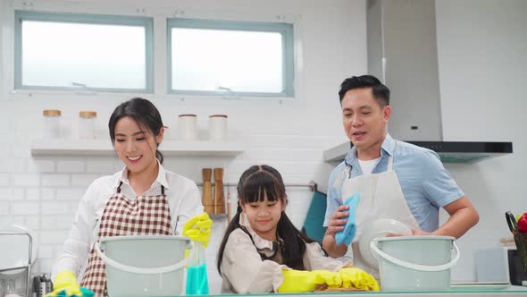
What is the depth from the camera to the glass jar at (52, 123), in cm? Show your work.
Edges: (51, 109), (51, 138)
True size across the view ~ 17.4 cm
Apparent size = 138 - 109 = 29 px
Focal length ~ 670 px
Distance = focal length * true size / apparent size = 670 * 17.4 / 29 = 402.0 cm
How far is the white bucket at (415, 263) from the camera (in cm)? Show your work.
Edges: (371, 252), (460, 252)
True size across the view ~ 21.7 cm
Apparent size = 460 - 371 = 89 px
Distance = focal length * true size / apparent size = 670 * 21.7 / 89 = 163.4 cm
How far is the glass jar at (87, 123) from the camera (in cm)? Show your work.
Edges: (87, 110), (87, 139)
True size across the view ~ 17.5 cm
Apparent size = 139 - 110 = 29 px
Distance = focal length * true size / apparent size = 670 * 17.5 / 29 = 404.3 cm
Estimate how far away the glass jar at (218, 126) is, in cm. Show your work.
Edges: (218, 114), (218, 140)
True size across the view ~ 16.4 cm
Apparent size = 140 - 114 = 26 px
Distance = focal length * true size / apparent size = 670 * 16.4 / 26 = 422.6 cm
